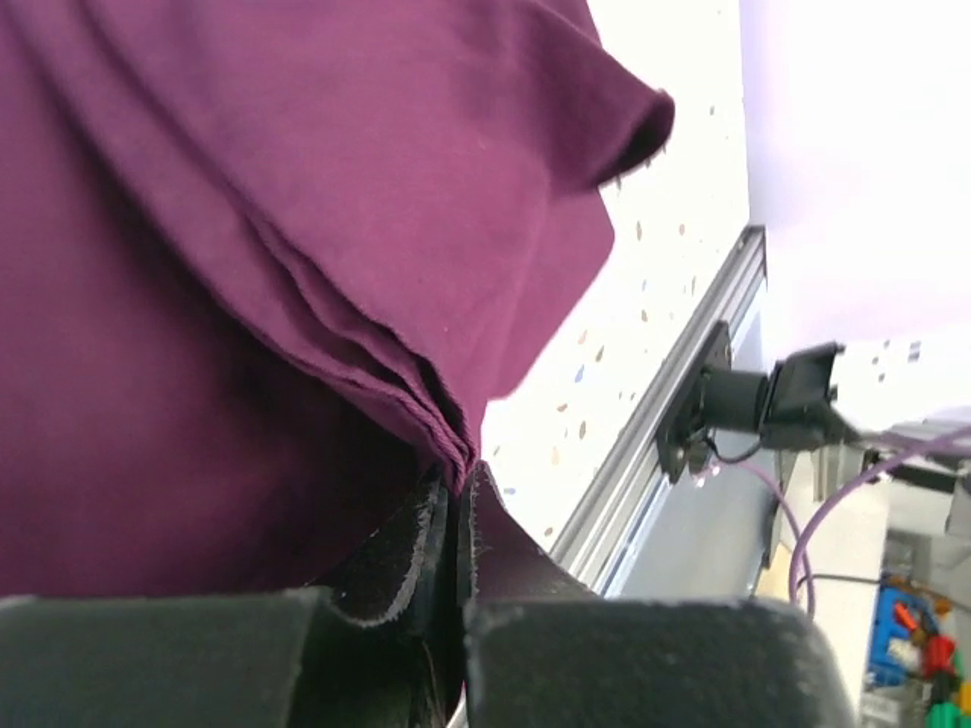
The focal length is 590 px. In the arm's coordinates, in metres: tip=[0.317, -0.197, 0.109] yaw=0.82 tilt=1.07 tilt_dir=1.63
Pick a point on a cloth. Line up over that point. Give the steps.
Cloth: at (305, 228)
Spot straight below the gripper: (373, 443)
Gap right in the picture ≈ -0.021 m
Gap up in the picture ≈ 0.058 m
Picture right, in the arm's axes = (cos(yaw), sin(yaw)) = (cos(0.82), sin(0.82)) = (0.682, 0.731)
Picture up, in the arm's axes = (-sin(yaw), cos(yaw)) = (-0.731, 0.682)
Move = gap right × picture right + gap up × picture up = -0.021 × (0.682, 0.731) + 0.058 × (-0.731, 0.682) = (-0.057, 0.024) m
Target = tip + move = (0.317, -0.197) + (-0.057, 0.024) = (0.260, -0.173) m
Distance to move = √((-0.057)² + 0.024²) = 0.062 m
Lined up already (within 0.02 m)? 0.062 ≥ 0.02, so no
